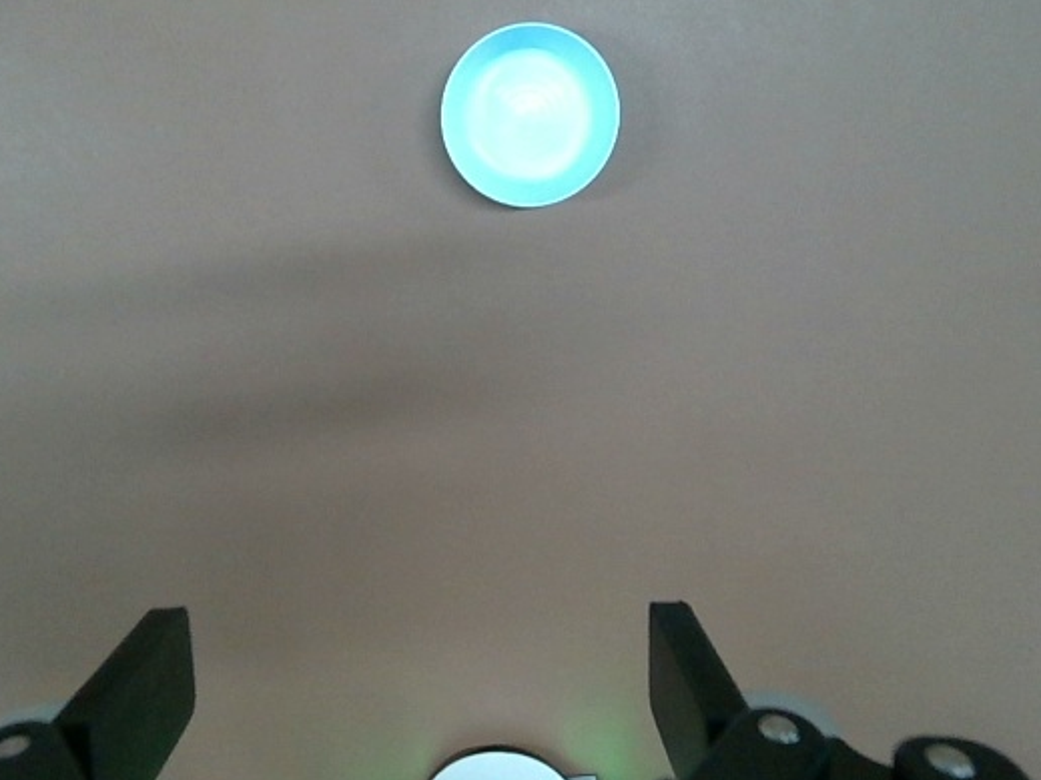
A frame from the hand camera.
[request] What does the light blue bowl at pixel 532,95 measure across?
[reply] roughly 12.4 cm
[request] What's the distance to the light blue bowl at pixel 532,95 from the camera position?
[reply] roughly 55.0 cm
